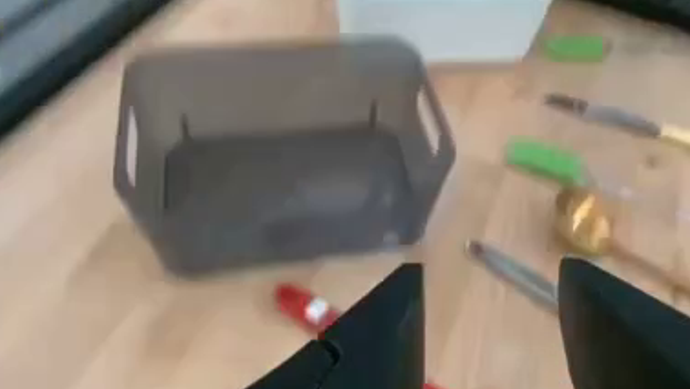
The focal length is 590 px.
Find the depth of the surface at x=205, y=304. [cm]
38.2cm.
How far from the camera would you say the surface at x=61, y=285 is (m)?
0.389m.
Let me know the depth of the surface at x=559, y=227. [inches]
16.0in.
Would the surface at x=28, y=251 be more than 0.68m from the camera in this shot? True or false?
False.
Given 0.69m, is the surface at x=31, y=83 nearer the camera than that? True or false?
True.
